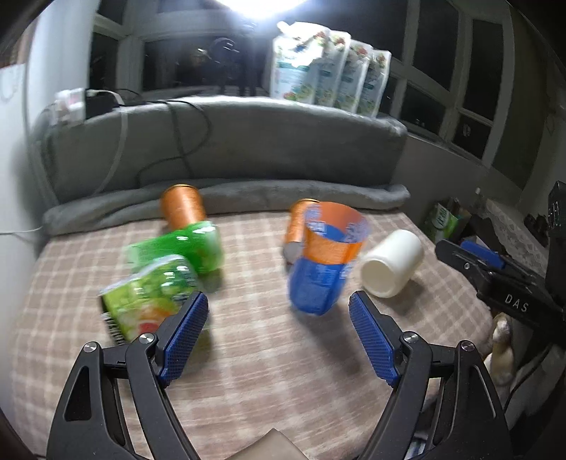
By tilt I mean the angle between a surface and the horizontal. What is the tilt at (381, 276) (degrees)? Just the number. 88
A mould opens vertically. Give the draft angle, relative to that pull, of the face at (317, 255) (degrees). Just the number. 2
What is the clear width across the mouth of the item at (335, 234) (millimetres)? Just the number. 58
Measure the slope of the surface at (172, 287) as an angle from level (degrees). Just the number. 22
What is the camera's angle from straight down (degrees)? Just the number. 53
